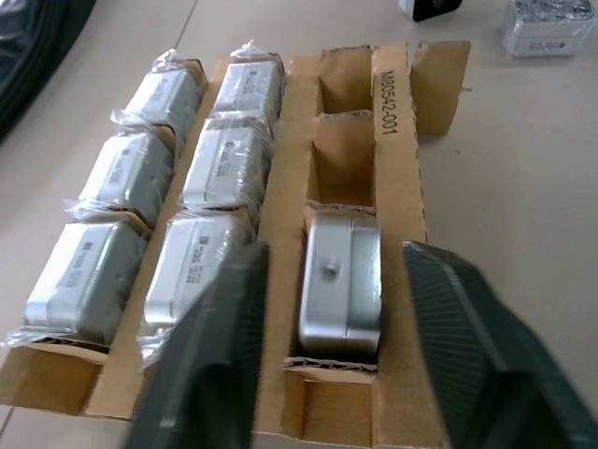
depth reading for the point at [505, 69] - 21.4 centimeters
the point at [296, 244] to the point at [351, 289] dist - 3.4 centimeters
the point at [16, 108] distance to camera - 26.2 centimeters
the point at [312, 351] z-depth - 10.6 centimeters
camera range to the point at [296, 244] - 13.1 centimeters
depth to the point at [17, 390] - 12.4 centimeters
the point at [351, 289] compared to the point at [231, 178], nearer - The point at [351, 289]
